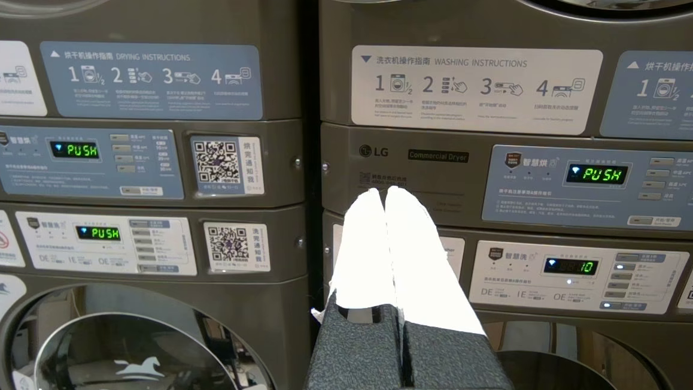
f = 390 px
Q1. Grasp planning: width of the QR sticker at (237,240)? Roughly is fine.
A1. Probably around 10 centimeters.

